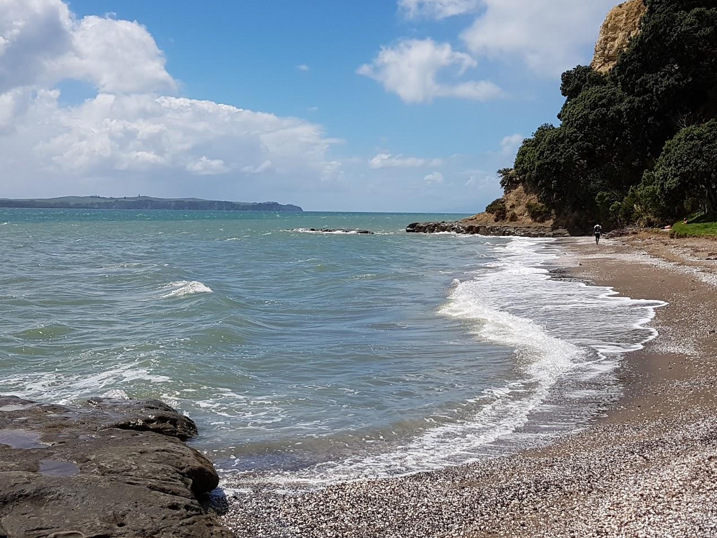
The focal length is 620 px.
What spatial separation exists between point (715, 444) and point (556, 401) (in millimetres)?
3262

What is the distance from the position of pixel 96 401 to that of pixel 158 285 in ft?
67.9

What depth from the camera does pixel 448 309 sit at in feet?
73.6

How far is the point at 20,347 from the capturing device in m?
17.0

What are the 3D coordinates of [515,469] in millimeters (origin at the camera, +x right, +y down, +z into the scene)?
(2066, 2627, 8046)

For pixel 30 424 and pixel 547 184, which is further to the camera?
pixel 547 184

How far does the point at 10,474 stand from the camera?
691 centimetres

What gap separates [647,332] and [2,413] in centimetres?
1473

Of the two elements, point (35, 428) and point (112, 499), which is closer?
point (112, 499)

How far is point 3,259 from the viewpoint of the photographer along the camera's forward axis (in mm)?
43859

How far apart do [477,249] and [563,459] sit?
48.1 meters

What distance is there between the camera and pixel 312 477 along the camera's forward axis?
833 cm

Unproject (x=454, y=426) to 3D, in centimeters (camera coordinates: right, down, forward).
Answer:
(161, 263, 1032)

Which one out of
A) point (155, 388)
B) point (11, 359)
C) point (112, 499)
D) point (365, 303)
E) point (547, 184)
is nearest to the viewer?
point (112, 499)

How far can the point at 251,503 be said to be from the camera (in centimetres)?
752

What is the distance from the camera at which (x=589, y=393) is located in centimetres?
1153

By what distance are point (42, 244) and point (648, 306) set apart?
194 ft

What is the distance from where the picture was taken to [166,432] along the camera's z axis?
964cm

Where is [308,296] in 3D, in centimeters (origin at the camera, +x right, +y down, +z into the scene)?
(-219, 120, 2738)

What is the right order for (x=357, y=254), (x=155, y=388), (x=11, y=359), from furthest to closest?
1. (x=357, y=254)
2. (x=11, y=359)
3. (x=155, y=388)

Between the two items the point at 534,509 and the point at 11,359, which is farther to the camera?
the point at 11,359

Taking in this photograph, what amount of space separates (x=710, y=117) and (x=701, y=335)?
5086cm

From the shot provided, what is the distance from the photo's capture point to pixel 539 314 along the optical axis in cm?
2006
